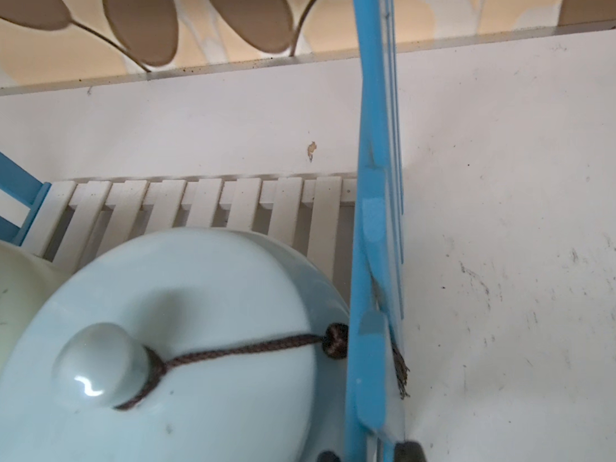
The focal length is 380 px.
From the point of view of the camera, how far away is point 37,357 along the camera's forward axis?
0.410 feet

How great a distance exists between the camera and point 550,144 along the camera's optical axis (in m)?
0.28

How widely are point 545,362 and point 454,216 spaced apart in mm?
111

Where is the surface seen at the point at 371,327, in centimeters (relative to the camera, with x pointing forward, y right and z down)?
(8.3, 1.5, 2.1)

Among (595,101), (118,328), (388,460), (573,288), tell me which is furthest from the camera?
(595,101)

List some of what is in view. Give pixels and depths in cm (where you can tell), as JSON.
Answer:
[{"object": "shelf", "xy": [373, 163]}, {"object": "white-blue canister", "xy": [177, 396], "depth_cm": 10.3}, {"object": "cord", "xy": [248, 347]}]

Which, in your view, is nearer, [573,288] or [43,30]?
[573,288]

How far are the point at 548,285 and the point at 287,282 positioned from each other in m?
0.20

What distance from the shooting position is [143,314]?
0.12 m

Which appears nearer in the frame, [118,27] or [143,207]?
[143,207]

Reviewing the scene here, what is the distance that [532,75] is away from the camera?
1.055ft

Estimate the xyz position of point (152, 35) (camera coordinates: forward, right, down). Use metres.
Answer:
(0.407, -0.146, -0.176)

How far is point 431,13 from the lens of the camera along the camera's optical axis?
370mm

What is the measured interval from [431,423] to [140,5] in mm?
410

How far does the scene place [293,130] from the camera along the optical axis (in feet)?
1.15

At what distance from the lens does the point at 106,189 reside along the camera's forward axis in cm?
33.2

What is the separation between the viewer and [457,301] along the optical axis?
0.24 meters

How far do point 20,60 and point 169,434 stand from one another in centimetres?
46.4
